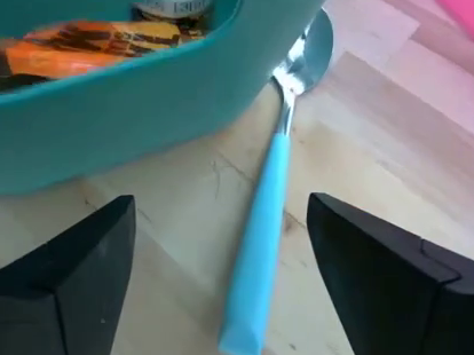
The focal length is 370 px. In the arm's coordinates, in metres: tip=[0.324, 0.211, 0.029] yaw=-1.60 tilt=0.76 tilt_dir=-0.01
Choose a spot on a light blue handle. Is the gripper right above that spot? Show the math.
Light blue handle: at (254, 274)
Going straight down, the gripper lands at: (224, 241)
Offset right in the picture ≈ 0.009 m
Offset up in the picture ≈ -0.014 m
Picture right, in the arm's axes = (cos(yaw), sin(yaw)) = (cos(-1.60), sin(-1.60)) = (-0.029, -1.000)
Picture up, in the arm's axes = (-sin(yaw), cos(yaw)) = (1.000, -0.029)
Move = offset right × picture right + offset up × picture up = 0.009 × (-0.029, -1.000) + (-0.014) × (1.000, -0.029) = (-0.014, -0.009) m
Target = tip + move = (0.324, 0.211) + (-0.014, -0.009) = (0.310, 0.202) m
Length of the move = √((-0.014)² + (-0.009)²) = 0.017 m
Lined up (within 0.02 m)? 0.017 < 0.02, so yes
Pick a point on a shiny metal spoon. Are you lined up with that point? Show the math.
Shiny metal spoon: at (300, 71)
Going straight down, the gripper lands at: (224, 241)
Offset right in the picture ≈ 0.038 m
Offset up in the picture ≈ 0.080 m
Picture right, in the arm's axes = (cos(yaw), sin(yaw)) = (cos(-1.60), sin(-1.60)) = (-0.029, -1.000)
Picture up, in the arm's axes = (-sin(yaw), cos(yaw)) = (1.000, -0.029)
Move = offset right × picture right + offset up × picture up = 0.038 × (-0.029, -1.000) + 0.080 × (1.000, -0.029) = (0.079, -0.040) m
Target = tip + move = (0.324, 0.211) + (0.079, -0.040) = (0.403, 0.171) m
Length of the move = √(0.079² + (-0.040)²) = 0.089 m
Lined up (within 0.02 m)? 0.089 ≥ 0.02, so no
